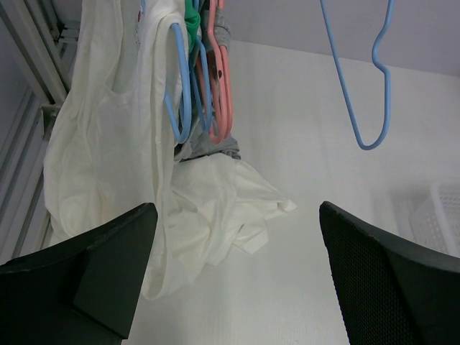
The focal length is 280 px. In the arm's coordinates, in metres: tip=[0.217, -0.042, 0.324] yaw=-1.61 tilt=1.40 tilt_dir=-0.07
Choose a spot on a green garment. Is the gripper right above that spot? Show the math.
Green garment: pixel (192, 16)
Spot straight below the gripper: (193, 289)
Gap right in the image ≈ -0.035 m
Gap up in the image ≈ 0.117 m
Image right, in the arm's axes = (cos(yaw), sin(yaw)) = (cos(-1.61), sin(-1.61)) = (-0.039, -0.999)
Image up, in the arm's axes = (-sin(yaw), cos(yaw)) = (0.999, -0.039)
Move = gap right × image right + gap up × image up = -0.035 × (-0.039, -0.999) + 0.117 × (0.999, -0.039) = (0.118, 0.030) m
New position = tip + move = (0.217, -0.042) + (0.118, 0.030) = (0.335, -0.012) m
Distance to move = √(0.118² + 0.030²) = 0.122 m
Lined up (within 0.02 m)? 0.122 ≥ 0.02, so no
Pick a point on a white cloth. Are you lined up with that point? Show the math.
White cloth: pixel (109, 159)
Spot straight below the gripper: (193, 289)
Gap right in the image ≈ -0.123 m
Gap up in the image ≈ 0.125 m
Image right, in the arm's axes = (cos(yaw), sin(yaw)) = (cos(-1.61), sin(-1.61)) = (-0.039, -0.999)
Image up, in the arm's axes = (-sin(yaw), cos(yaw)) = (0.999, -0.039)
Move = gap right × image right + gap up × image up = -0.123 × (-0.039, -0.999) + 0.125 × (0.999, -0.039) = (0.130, 0.118) m
New position = tip + move = (0.217, -0.042) + (0.130, 0.118) = (0.347, 0.076) m
Distance to move = √(0.130² + 0.118²) = 0.176 m
Lined up (within 0.02 m)? 0.176 ≥ 0.02, so no
